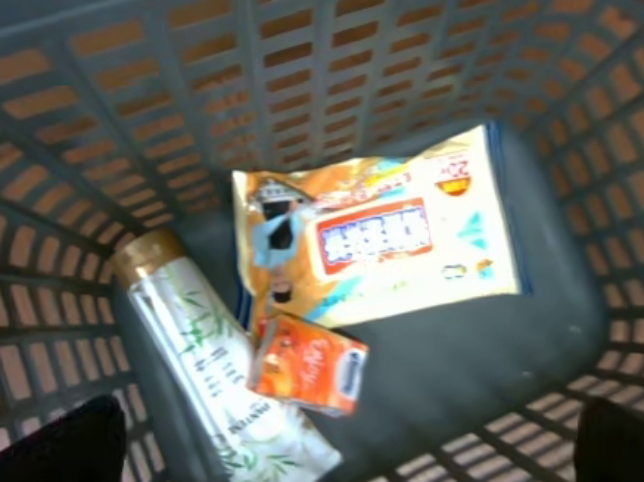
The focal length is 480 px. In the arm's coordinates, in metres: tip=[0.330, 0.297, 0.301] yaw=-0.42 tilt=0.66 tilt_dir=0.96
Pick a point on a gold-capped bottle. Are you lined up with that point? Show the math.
Gold-capped bottle: at (217, 386)
Going straight down, the gripper lands at: (290, 368)
Gap right in the picture ≈ -0.049 m
Gap up in the picture ≈ -0.013 m
Picture right, in the arm's axes = (cos(yaw), sin(yaw)) = (cos(-0.42), sin(-0.42)) = (0.913, -0.408)
Picture up, in the arm's axes = (-sin(yaw), cos(yaw)) = (0.408, 0.913)
Move = gap right * picture right + gap up * picture up = -0.049 * (0.913, -0.408) + (-0.013) * (0.408, 0.913) = (-0.050, 0.008) m
New position = tip + move = (0.330, 0.297) + (-0.050, 0.008) = (0.280, 0.305) m
Distance to move = sqrt((-0.050)^2 + 0.008^2) = 0.051 m
Lined up (within 0.02 m)? 0.051 >= 0.02, so no
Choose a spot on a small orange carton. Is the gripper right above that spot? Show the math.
Small orange carton: at (310, 363)
Going straight down, the gripper lands at: (290, 368)
Gap right in the picture ≈ 0.013 m
Gap up in the picture ≈ 0.003 m
Picture right, in the arm's axes = (cos(yaw), sin(yaw)) = (cos(-0.42), sin(-0.42)) = (0.913, -0.408)
Picture up, in the arm's axes = (-sin(yaw), cos(yaw)) = (0.408, 0.913)
Move = gap right * picture right + gap up * picture up = 0.013 * (0.913, -0.408) + 0.003 * (0.408, 0.913) = (0.013, -0.003) m
New position = tip + move = (0.330, 0.297) + (0.013, -0.003) = (0.343, 0.294) m
Distance to move = sqrt(0.013^2 + (-0.003)^2) = 0.013 m
Lined up (within 0.02 m)? 0.013 < 0.02, so yes
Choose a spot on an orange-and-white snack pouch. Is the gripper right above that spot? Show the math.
Orange-and-white snack pouch: at (378, 230)
Going straight down, the gripper lands at: (290, 368)
Gap right in the picture ≈ 0.061 m
Gap up in the picture ≈ 0.098 m
Picture right, in the arm's axes = (cos(yaw), sin(yaw)) = (cos(-0.42), sin(-0.42)) = (0.913, -0.408)
Picture up, in the arm's axes = (-sin(yaw), cos(yaw)) = (0.408, 0.913)
Move = gap right * picture right + gap up * picture up = 0.061 * (0.913, -0.408) + 0.098 * (0.408, 0.913) = (0.096, 0.065) m
New position = tip + move = (0.330, 0.297) + (0.096, 0.065) = (0.426, 0.362) m
Distance to move = sqrt(0.096^2 + 0.065^2) = 0.116 m
Lined up (within 0.02 m)? 0.116 >= 0.02, so no
